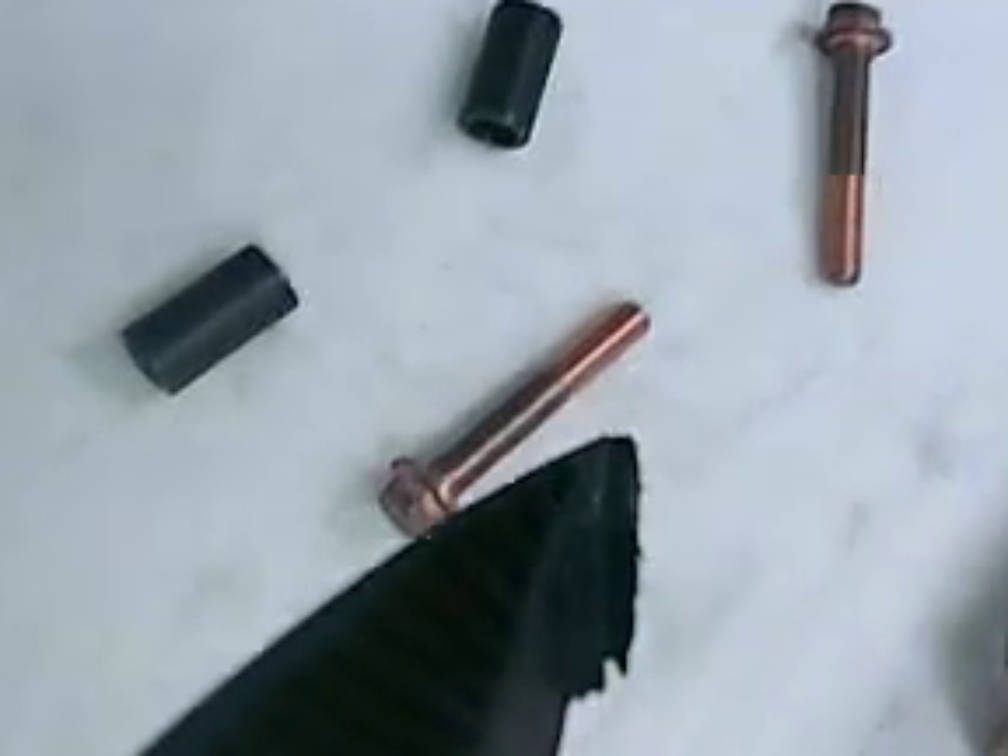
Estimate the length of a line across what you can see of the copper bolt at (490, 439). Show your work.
Physical size: about 7.0 cm
Endpoints: (387, 513), (649, 326)
Size in pixels = sqrt((649 - 387)^2 + (513 - 326)^2) = 322 px
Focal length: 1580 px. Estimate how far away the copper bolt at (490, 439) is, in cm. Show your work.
Depth = focal length * physical size / size in pixels = 1580 * 7.0 / 322 = 34.3 cm
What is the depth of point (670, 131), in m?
0.39
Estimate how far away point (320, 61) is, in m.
0.37
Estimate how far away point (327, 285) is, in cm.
35.1
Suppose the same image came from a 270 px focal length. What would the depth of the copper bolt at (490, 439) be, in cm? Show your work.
Depth = focal length * physical size / size in pixels = 270 * 7.0 / 322 = 5.9 cm
